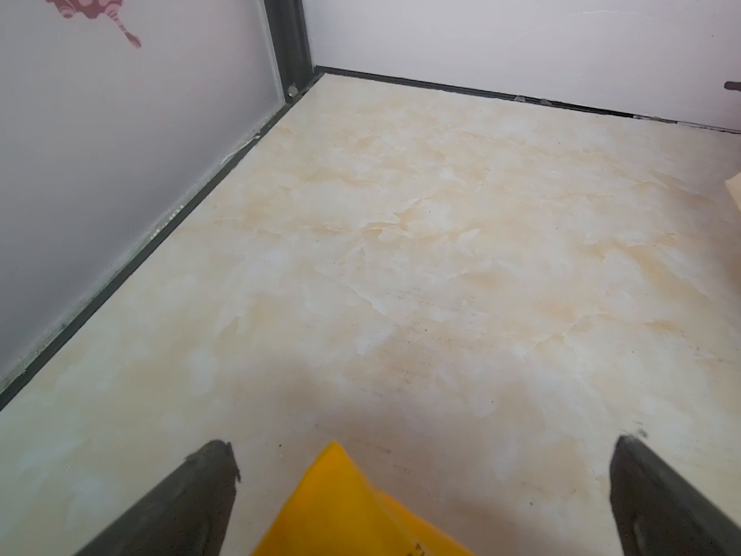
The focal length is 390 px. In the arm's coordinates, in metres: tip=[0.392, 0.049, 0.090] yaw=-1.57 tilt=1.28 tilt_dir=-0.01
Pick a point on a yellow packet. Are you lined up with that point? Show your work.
Yellow packet: at (368, 542)
Where the gripper would land, going straight down: (410, 546)
Gap right in the picture: about -0.011 m
Gap up in the picture: about -0.012 m
Picture right, in the arm's axes = (cos(yaw), sin(yaw)) = (cos(-1.57), sin(-1.57)) = (0.001, -1.000)
Picture up, in the arm's axes = (-sin(yaw), cos(yaw)) = (1.000, 0.001)
Move = gap right * picture right + gap up * picture up = -0.011 * (0.001, -1.000) + (-0.012) * (1.000, 0.001) = (-0.012, 0.011) m
Target = tip + move = (0.392, 0.049) + (-0.012, 0.011) = (0.380, 0.060) m
Distance to move = sqrt((-0.012)^2 + 0.011^2) = 0.016 m
Lined up (within 0.02 m)? 0.016 < 0.02, so yes
